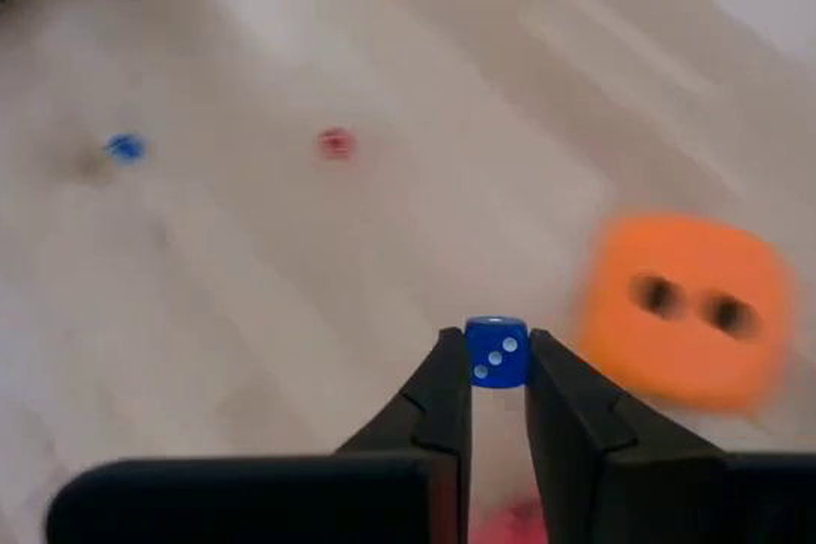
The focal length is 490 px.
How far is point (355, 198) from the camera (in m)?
0.33
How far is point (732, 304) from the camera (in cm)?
20.3
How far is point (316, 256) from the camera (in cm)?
32.2
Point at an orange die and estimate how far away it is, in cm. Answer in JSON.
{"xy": [686, 325], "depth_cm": 20.4}
